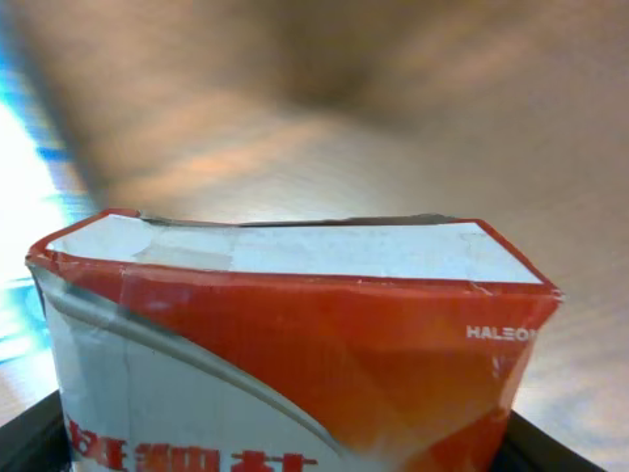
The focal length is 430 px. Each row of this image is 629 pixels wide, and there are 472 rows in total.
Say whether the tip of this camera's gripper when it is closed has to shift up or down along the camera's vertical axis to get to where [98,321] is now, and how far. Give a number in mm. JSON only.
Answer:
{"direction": "up", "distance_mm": 23}

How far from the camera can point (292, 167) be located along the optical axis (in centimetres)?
21.3

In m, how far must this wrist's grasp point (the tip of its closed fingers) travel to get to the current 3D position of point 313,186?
0.135

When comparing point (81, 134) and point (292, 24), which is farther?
point (81, 134)

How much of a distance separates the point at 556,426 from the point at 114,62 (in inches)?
12.18

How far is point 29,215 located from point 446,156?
0.205 m

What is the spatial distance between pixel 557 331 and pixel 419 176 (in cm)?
11.2

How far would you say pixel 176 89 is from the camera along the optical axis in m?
0.204

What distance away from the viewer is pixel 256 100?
0.668ft

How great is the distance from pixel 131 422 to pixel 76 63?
207 millimetres

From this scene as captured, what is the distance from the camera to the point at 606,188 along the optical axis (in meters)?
0.210

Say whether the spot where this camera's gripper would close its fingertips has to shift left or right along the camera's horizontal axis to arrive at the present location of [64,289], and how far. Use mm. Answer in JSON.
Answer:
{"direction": "left", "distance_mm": 23}

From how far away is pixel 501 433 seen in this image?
0.208ft

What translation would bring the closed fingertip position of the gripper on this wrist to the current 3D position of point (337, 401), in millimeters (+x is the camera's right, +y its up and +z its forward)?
(13, 12, -37)

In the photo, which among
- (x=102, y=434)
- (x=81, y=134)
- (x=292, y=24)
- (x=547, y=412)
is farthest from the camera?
(x=547, y=412)

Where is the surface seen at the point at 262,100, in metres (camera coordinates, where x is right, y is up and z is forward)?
(-0.025, 0.066, 0.204)

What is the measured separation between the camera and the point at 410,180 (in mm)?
213

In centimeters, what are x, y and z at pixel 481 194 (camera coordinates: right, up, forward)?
(8.0, 2.0, 21.3)

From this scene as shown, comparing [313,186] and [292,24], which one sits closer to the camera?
[292,24]

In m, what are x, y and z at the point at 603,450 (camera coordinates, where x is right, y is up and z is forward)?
(0.163, -0.122, 0.257)

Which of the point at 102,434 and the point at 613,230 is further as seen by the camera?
the point at 613,230

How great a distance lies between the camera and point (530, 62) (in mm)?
194

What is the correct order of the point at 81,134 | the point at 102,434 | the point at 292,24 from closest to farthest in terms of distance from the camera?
the point at 102,434, the point at 292,24, the point at 81,134

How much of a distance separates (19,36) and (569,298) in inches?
12.11

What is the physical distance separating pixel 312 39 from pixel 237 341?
0.572 ft

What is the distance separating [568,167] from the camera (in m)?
0.208

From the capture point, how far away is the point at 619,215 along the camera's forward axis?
0.701 ft
